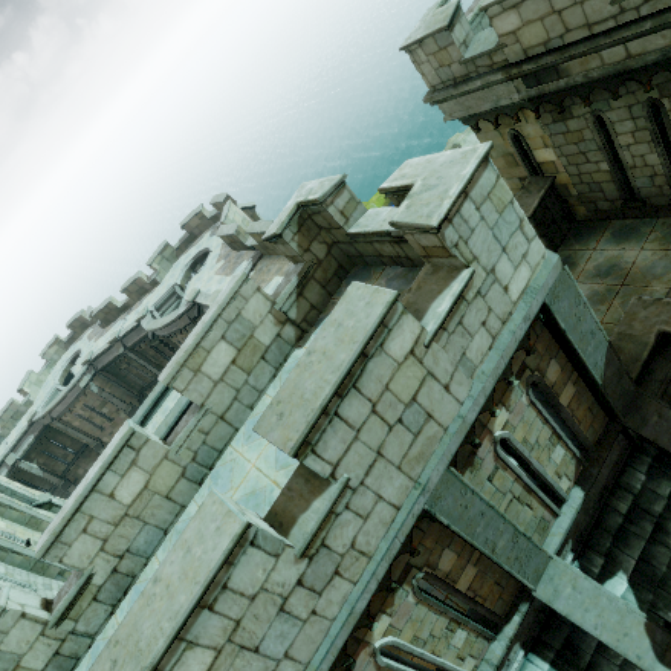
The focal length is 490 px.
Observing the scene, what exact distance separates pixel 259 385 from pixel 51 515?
20.8m

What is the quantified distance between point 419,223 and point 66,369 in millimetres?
41468

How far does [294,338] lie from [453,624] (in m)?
5.03

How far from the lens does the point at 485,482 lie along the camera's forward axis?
711 cm

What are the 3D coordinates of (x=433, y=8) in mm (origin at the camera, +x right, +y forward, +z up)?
(2043, 10833, 7021)

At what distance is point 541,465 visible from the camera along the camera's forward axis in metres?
7.89

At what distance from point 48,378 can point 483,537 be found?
4295 centimetres

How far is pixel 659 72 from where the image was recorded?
8.96 metres

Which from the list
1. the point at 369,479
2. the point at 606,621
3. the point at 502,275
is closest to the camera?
the point at 369,479

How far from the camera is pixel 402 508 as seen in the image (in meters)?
5.91

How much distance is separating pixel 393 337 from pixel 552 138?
27.6 ft

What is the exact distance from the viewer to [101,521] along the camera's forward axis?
7139mm

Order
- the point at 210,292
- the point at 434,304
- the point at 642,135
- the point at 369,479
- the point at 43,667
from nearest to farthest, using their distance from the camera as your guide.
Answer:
the point at 369,479 → the point at 434,304 → the point at 43,667 → the point at 642,135 → the point at 210,292

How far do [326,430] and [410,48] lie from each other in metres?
9.52

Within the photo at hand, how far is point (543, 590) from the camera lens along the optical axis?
7.88 m

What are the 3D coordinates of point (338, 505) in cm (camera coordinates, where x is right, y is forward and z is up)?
(1, 527, -183)

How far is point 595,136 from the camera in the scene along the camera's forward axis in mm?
10679

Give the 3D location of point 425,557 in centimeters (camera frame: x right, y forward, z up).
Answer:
(117, 660, -297)

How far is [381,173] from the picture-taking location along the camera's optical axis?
248 feet

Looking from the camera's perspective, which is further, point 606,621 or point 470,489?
point 606,621

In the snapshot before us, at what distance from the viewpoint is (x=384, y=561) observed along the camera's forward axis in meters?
5.78

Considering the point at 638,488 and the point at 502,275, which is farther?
the point at 638,488

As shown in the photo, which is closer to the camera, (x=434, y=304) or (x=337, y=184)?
(x=434, y=304)
